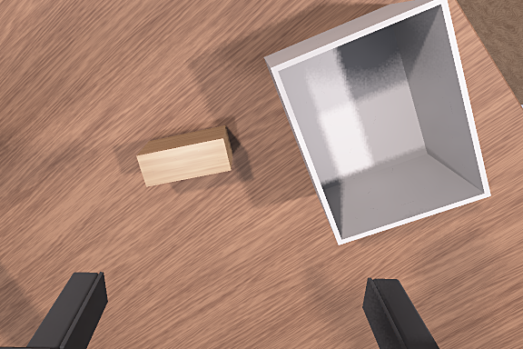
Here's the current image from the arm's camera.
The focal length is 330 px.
Q: how far away is the block from the camera in this shot
Answer in cm.
A: 27.0
Q: Depth reading at the bin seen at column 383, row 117 in cm?
A: 28.9
Q: How far must you still advance to be level with point column 261, row 171 in cm?
A: 19.7
Q: What distance separates point column 170, row 30 from the camera in cm?
A: 27.7
Q: In the direction the fingers point, how far is point column 51, row 283 ahead of the jaws in cm?
A: 19.6
